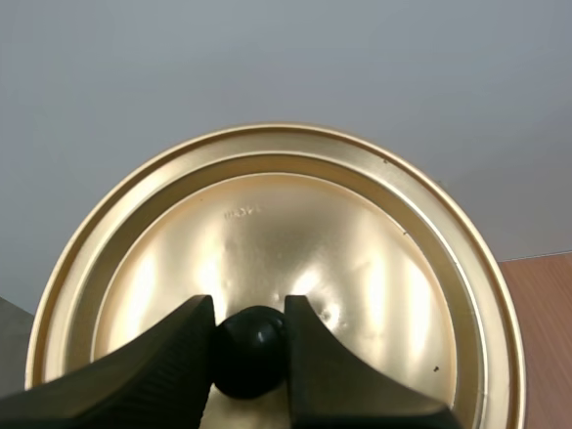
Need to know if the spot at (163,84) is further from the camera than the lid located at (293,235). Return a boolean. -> True
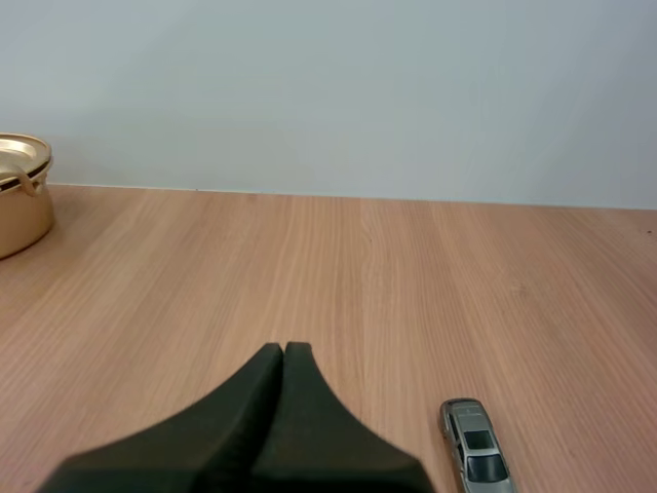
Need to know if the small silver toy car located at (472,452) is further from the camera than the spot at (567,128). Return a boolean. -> False
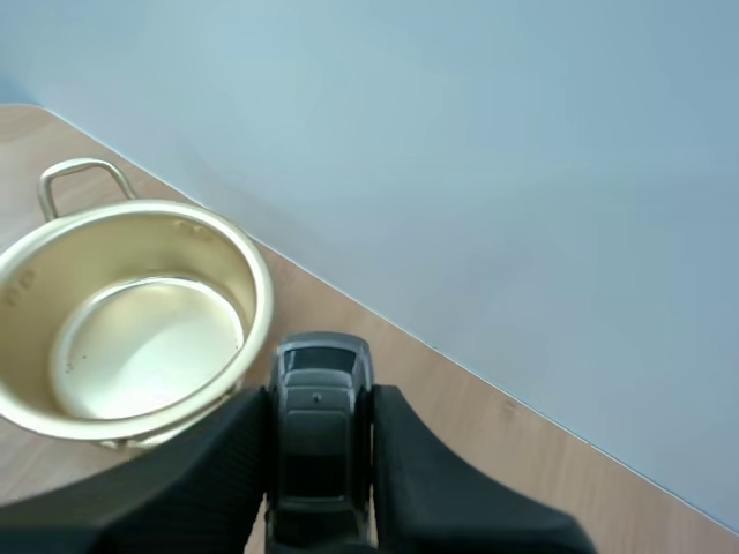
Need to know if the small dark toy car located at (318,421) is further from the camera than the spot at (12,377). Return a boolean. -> False
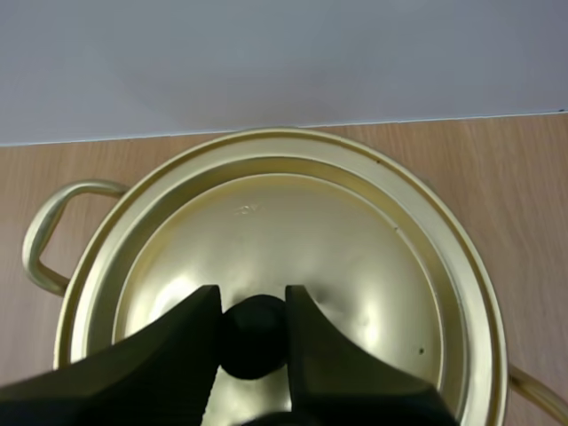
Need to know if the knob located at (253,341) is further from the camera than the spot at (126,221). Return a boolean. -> False
